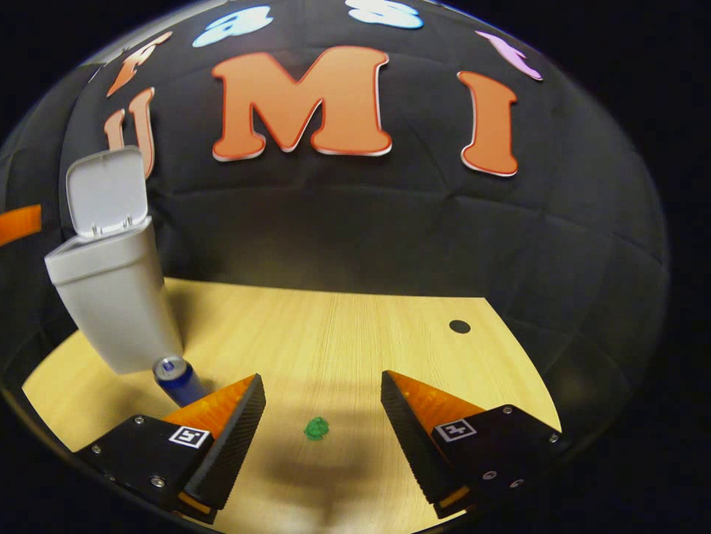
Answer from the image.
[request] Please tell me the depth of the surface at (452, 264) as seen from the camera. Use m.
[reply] 0.563 m
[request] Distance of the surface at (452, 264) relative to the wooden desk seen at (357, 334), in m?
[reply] 0.309 m
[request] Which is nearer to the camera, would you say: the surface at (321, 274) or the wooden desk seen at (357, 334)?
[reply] the wooden desk seen at (357, 334)
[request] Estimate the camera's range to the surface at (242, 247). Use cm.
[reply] 52.6 cm
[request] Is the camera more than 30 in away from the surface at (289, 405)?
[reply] no
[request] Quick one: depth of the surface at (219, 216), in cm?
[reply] 47.8 cm
